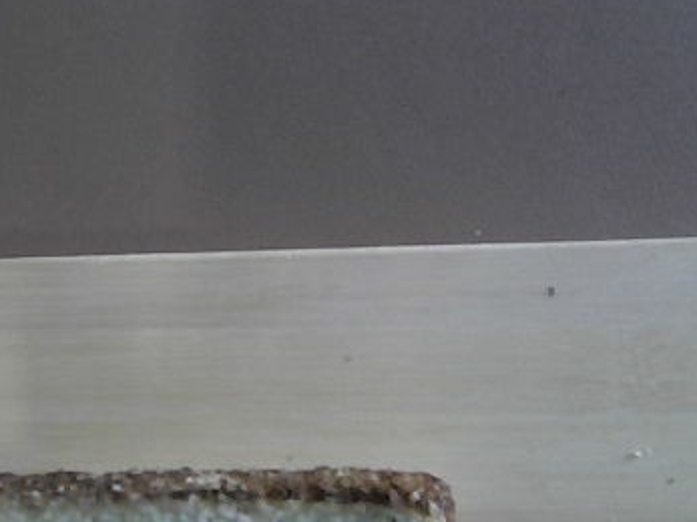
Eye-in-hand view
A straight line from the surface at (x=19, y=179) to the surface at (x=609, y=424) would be 14.4 cm long.
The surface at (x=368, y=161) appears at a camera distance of 21.3 cm.
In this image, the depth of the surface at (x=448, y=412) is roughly 19.6 cm.
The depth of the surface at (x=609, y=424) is 19.4 cm.
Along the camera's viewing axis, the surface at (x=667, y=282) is 19.7 cm out.
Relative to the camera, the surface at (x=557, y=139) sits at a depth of 21.1 cm.
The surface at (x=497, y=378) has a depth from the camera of 19.7 cm.
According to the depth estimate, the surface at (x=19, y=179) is 21.7 cm from the camera.
